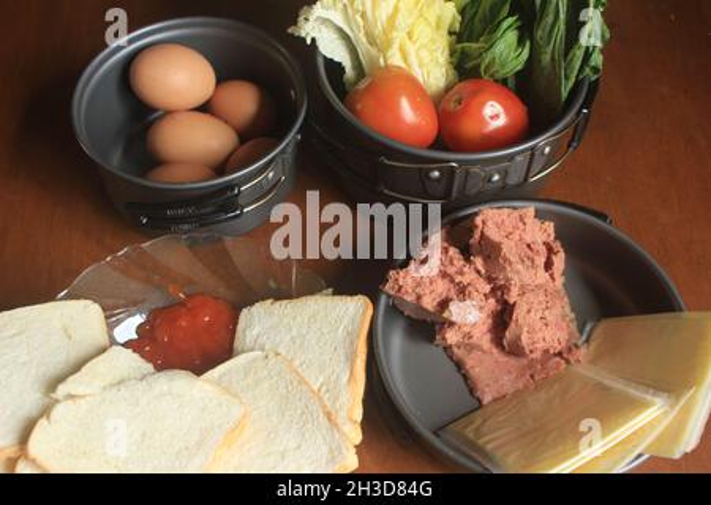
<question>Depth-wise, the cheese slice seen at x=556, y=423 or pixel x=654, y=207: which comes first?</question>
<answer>The cheese slice seen at x=556, y=423</answer>
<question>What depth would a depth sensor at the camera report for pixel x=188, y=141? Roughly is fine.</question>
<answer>717 mm</answer>
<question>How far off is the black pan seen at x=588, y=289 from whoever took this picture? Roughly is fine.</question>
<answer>711 mm</answer>
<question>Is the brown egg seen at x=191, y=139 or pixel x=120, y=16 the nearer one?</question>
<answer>The brown egg seen at x=191, y=139</answer>
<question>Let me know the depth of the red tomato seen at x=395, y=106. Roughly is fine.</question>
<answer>687 mm</answer>
